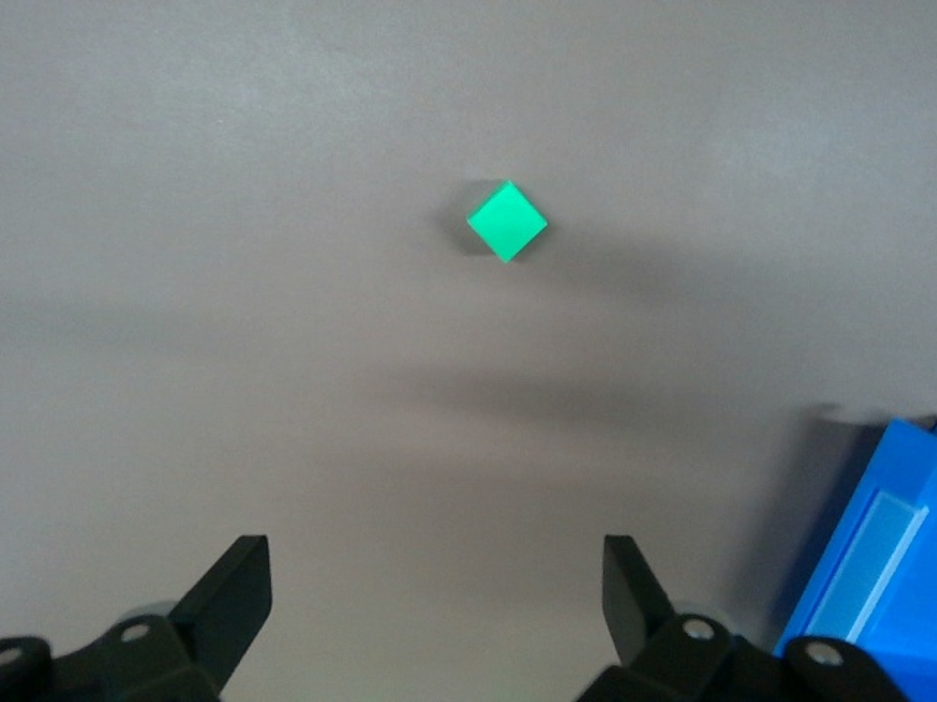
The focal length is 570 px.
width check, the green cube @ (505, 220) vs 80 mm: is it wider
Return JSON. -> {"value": false}
